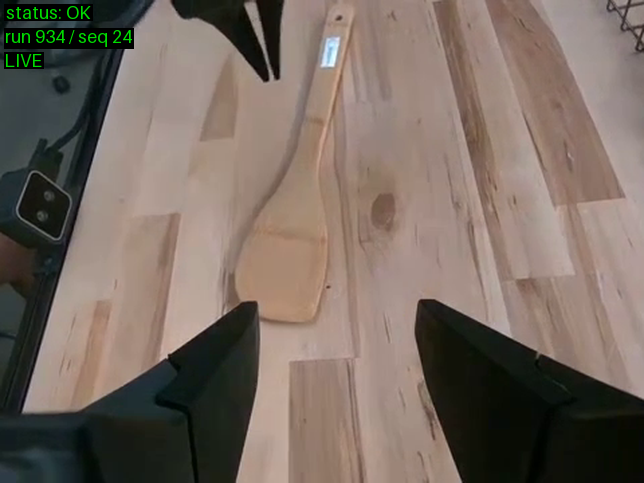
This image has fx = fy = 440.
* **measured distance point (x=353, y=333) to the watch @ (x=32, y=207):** 10 inches
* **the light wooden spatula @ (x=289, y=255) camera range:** 12 inches
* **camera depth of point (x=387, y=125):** 14 inches
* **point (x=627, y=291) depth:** 10 inches
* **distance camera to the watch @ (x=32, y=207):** 12 inches
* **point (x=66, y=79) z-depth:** 72 inches
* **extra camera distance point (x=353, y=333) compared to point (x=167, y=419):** 9 inches
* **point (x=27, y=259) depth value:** 13 inches
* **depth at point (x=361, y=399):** 10 inches
